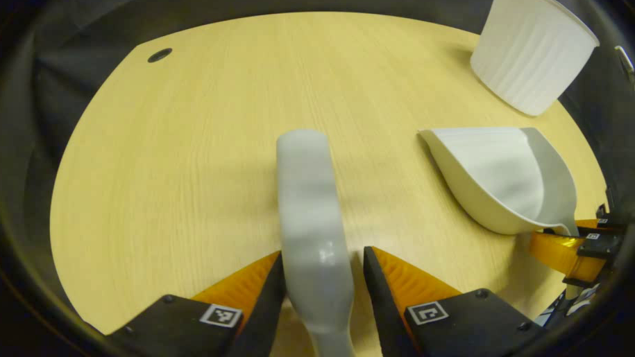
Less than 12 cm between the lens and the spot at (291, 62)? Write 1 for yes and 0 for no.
0
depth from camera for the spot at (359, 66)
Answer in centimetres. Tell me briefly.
24.6 cm, roughly.
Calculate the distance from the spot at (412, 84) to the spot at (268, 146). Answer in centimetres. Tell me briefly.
Estimated: 19.7 cm.
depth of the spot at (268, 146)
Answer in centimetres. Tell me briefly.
Around 18.9 cm.
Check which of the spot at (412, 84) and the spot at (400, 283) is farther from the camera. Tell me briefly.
The spot at (412, 84) is deeper.
